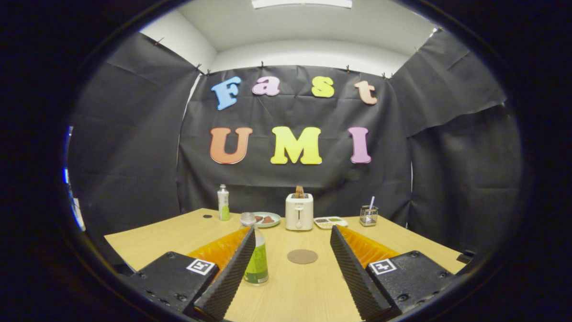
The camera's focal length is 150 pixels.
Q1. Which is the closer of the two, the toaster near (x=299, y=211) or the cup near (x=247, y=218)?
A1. Going with the cup.

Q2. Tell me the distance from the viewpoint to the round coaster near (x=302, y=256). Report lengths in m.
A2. Roughly 0.373 m.

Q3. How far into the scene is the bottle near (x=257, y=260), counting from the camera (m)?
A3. 0.231 m from the camera.

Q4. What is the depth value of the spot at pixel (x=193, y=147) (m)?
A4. 0.942 m.

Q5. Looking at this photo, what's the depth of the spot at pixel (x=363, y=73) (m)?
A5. The depth is 1.051 m.

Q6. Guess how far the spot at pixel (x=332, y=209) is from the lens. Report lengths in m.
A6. Depth: 0.908 m.

